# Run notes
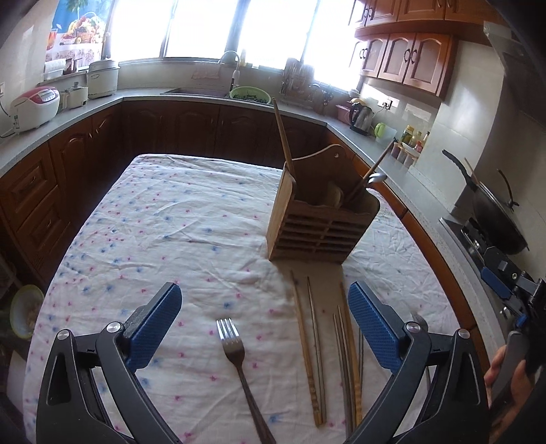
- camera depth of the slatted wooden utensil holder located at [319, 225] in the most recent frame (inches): 11.6
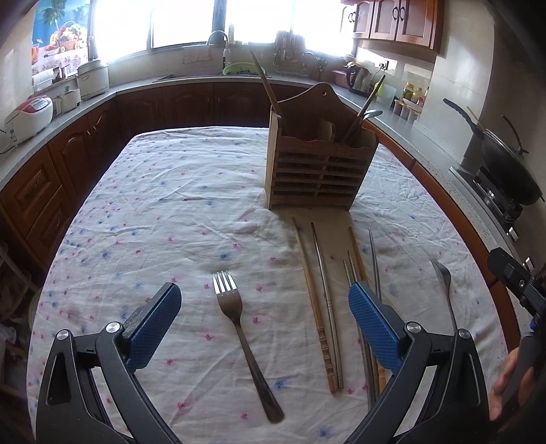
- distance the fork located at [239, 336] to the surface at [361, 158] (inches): 10.6
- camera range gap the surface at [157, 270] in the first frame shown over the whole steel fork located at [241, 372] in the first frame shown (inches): 3.0
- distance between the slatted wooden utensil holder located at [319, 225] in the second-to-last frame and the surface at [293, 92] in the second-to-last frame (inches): 61.5
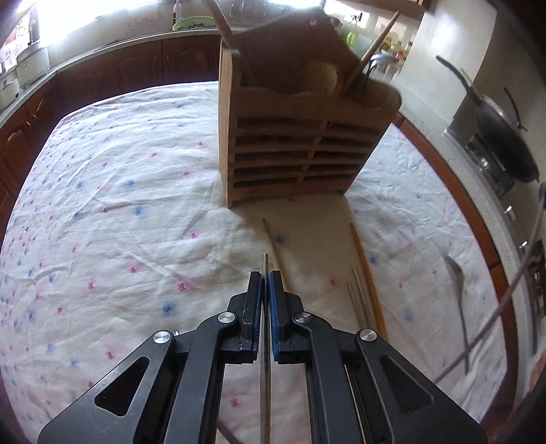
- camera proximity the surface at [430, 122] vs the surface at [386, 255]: surface at [386, 255]
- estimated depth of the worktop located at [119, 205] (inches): 7.0
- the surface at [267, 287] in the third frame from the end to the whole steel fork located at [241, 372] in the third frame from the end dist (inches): 5.1
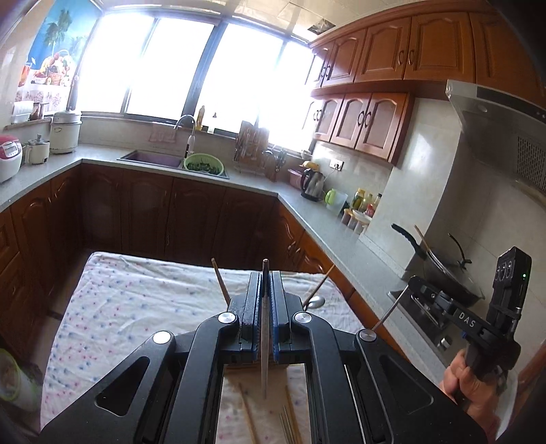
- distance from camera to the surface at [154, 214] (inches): 51.0
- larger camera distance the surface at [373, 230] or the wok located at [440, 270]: surface at [373, 230]
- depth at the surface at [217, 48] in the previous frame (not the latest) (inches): 33.1
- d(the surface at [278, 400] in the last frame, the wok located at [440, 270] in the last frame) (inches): 24.6
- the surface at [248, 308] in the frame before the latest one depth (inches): 3.4
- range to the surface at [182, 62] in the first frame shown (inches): 51.7
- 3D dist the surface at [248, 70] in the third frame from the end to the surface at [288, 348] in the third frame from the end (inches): 66.2
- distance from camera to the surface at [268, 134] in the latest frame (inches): 67.3
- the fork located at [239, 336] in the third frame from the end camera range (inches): 7.2
